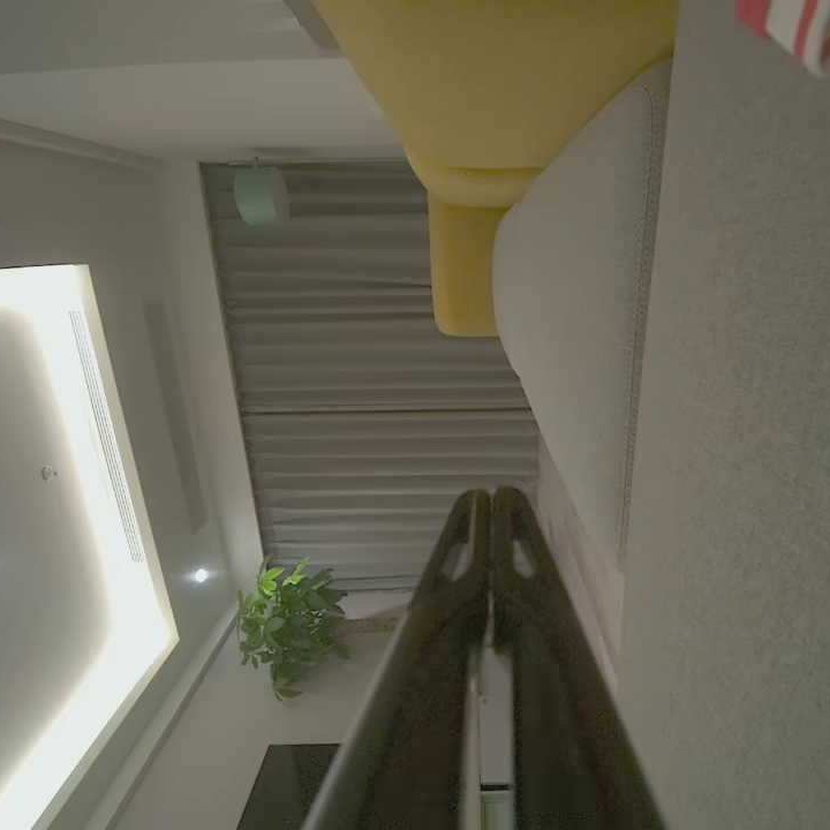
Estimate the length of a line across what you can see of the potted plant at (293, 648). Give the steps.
Actual size ≈ 73.2 cm
Edge pixels: (291, 573), (295, 696)
Size in the image = √((295 − 291)² + (696 − 573)²) = 123 px
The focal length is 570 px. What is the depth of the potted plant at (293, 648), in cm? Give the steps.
Depth = focal length × actual size / size in the image = 570 × 73.2 / 123 = 339.2 cm
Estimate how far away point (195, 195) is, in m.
3.306
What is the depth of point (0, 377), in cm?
243.9
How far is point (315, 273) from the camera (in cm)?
353.8
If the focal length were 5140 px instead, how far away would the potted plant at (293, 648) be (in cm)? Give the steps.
Depth = focal length × actual size / size in the image = 5140 × 73.2 / 123 = 3058.9 cm
